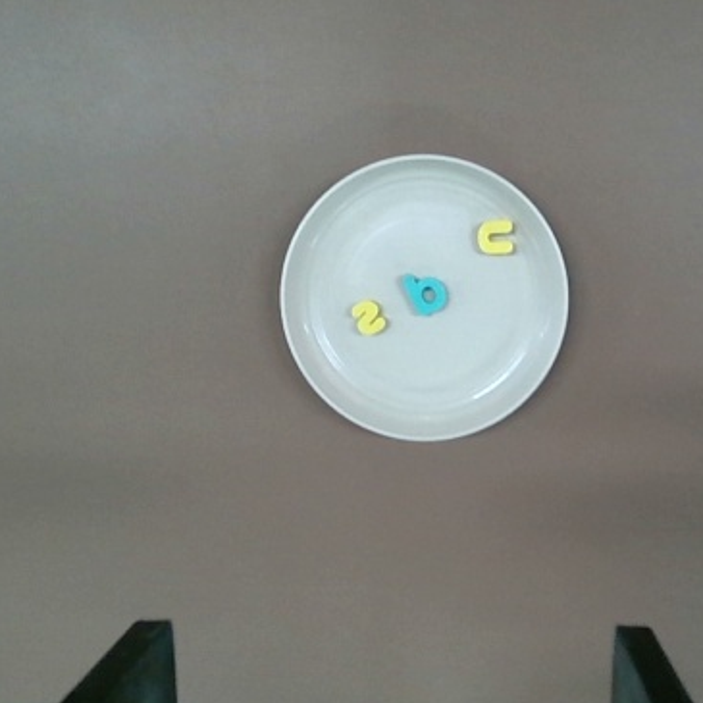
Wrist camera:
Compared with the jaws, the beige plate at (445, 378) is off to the right.
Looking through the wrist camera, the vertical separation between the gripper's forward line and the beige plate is 0.010 m up.
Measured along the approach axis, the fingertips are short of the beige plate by 0.385 m.
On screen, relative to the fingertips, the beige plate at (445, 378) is higher.
